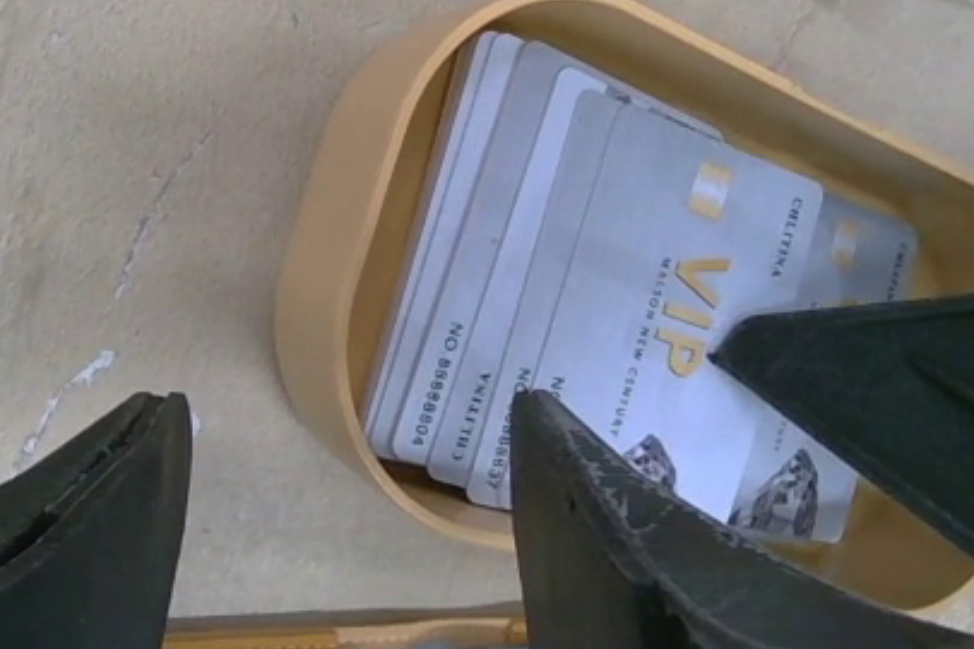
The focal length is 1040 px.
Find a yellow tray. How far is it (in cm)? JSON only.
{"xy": [891, 561], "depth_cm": 25.6}
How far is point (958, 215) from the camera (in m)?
0.251
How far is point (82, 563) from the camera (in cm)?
9.5
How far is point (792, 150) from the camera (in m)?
0.237
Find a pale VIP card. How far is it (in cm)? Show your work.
Location: (530, 316)
Edge pixels: (480, 504), (600, 95)
Apparent span = √((600 - 480)² + (504 - 95)²) = 426 px
True span ≈ 8.4 cm
Distance from the camera = focal length × true span / apparent span = 1040 × 8.4 / 426 = 20.5 cm
